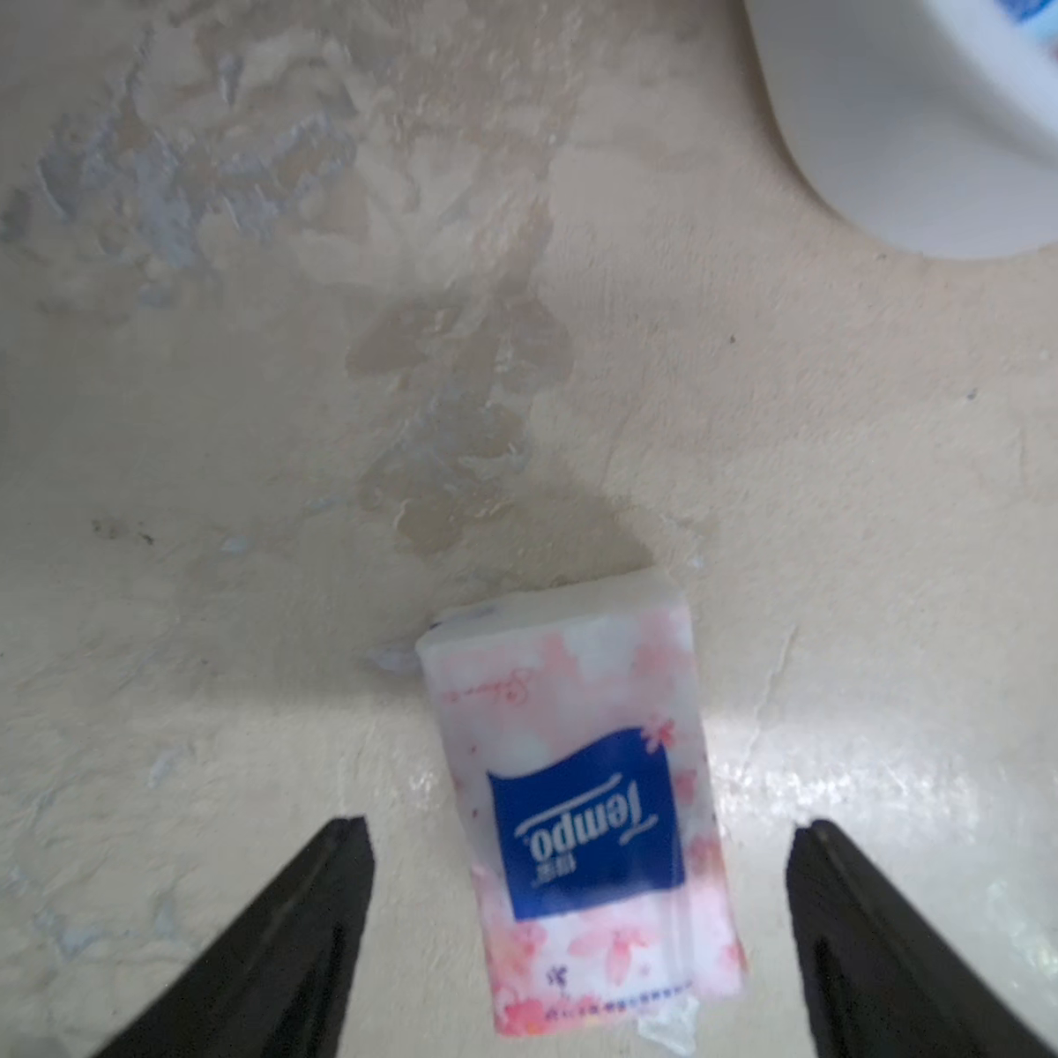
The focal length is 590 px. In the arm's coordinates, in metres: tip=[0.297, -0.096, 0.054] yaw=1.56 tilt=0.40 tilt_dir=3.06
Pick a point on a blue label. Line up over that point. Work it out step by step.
Blue label: pixel (586, 817)
Going straight down, the gripper lands at: (584, 813)
Offset right in the image: about 0.001 m
Offset up in the image: about 0.000 m
Image right, in the arm's axes = (cos(yaw), sin(yaw)) = (cos(1.56), sin(1.56)) = (0.011, 1.000)
Image up, in the arm's axes = (-sin(yaw), cos(yaw)) = (-1.000, 0.011)
Move = offset right * image right + offset up * image up = 0.001 * (0.011, 1.000) + 0.000 * (-1.000, 0.011) = (0.000, 0.001) m
Target = tip + move = (0.297, -0.096) + (0.000, 0.001) = (0.297, -0.095) m
Distance to move = sqrt(0.000^2 + 0.001^2) = 0.001 m
Lined up to begin with (within 0.02 m)? 0.001 < 0.02, so yes
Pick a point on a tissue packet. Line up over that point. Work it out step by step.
Tissue packet: pixel (556, 674)
Going straight down, the gripper lands at: (584, 813)
Offset right in the image: about -0.004 m
Offset up in the image: about 0.024 m
Image right, in the arm's axes = (cos(yaw), sin(yaw)) = (cos(1.56), sin(1.56)) = (0.011, 1.000)
Image up, in the arm's axes = (-sin(yaw), cos(yaw)) = (-1.000, 0.011)
Move = offset right * image right + offset up * image up = -0.004 * (0.011, 1.000) + 0.024 * (-1.000, 0.011) = (-0.024, -0.004) m
Target = tip + move = (0.297, -0.096) + (-0.024, -0.004) = (0.273, -0.100) m
Distance to move = sqrt((-0.024)^2 + (-0.004)^2) = 0.024 m
Lined up to begin with (within 0.02 m)? 0.024 >= 0.02, so no
